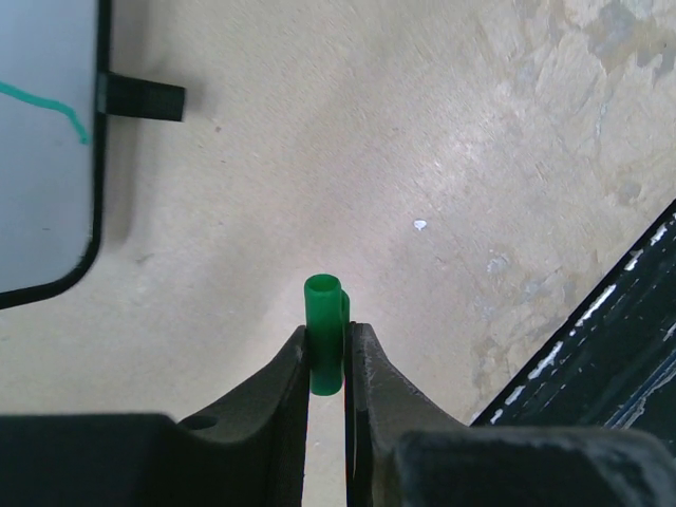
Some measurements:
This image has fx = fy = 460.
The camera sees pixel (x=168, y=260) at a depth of 20.3 cm.
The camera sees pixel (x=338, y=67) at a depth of 19.0 cm.
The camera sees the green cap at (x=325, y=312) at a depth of 13.3 cm.
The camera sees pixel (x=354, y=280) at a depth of 21.4 cm.
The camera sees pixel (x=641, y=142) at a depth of 21.2 cm.
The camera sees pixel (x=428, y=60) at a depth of 19.3 cm.
